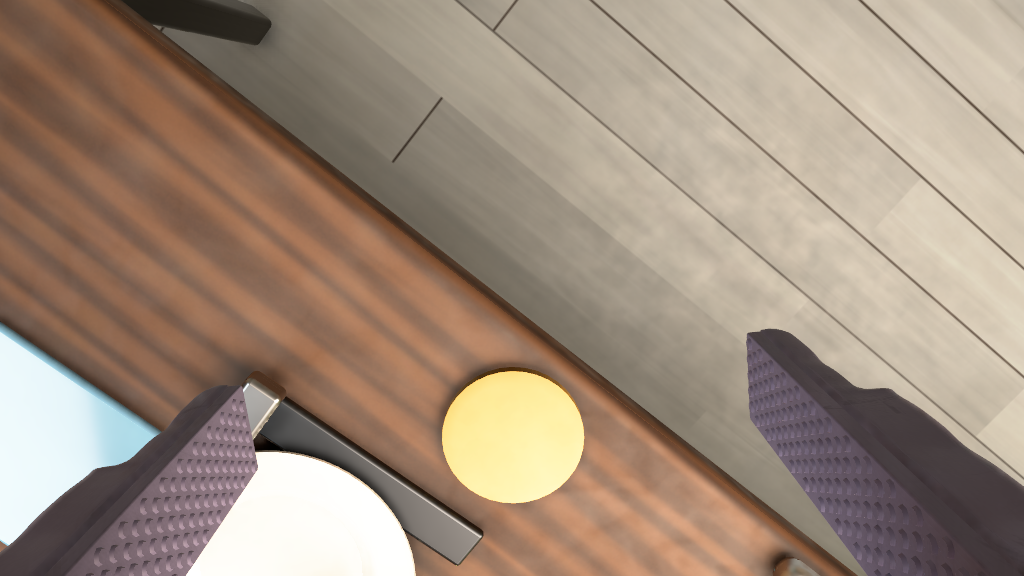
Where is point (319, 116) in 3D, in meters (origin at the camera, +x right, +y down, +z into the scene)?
(-0.282, -0.252, 1.168)

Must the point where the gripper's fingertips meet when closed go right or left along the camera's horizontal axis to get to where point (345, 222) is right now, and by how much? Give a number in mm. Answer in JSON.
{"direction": "left", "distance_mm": 97}

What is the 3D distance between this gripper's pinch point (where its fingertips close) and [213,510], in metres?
0.072

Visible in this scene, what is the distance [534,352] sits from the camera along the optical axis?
1.639 ft

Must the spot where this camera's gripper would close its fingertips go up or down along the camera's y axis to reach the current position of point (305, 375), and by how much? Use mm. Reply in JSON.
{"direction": "down", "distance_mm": 26}

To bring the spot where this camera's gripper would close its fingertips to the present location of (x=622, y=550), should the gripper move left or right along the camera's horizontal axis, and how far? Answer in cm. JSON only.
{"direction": "right", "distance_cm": 7.7}

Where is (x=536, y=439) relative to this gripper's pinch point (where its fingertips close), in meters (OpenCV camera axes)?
(0.019, 0.066, 0.295)

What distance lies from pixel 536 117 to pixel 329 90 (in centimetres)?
30.4

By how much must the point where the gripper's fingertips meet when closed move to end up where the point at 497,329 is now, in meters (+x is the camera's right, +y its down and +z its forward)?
(-0.005, -0.004, 0.289)

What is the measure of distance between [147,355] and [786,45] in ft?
3.220

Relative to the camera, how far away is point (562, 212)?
1202mm

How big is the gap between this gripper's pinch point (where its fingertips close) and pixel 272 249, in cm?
31.5

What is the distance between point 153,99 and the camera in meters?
0.462

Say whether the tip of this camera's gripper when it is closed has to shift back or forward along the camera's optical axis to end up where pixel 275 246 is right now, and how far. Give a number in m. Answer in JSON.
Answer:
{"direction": "forward", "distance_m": 0.276}

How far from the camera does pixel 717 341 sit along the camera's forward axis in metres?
1.251

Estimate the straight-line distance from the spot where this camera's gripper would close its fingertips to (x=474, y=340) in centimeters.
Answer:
29.1

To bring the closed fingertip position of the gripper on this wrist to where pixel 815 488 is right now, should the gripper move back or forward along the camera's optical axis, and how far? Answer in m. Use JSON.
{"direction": "back", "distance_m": 0.045}

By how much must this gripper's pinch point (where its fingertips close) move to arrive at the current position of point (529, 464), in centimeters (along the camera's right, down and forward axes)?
(1.5, 8.2, 29.8)

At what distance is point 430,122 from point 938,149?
754mm

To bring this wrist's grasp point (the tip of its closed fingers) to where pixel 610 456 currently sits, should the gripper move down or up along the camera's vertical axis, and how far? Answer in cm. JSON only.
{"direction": "down", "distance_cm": 8.0}
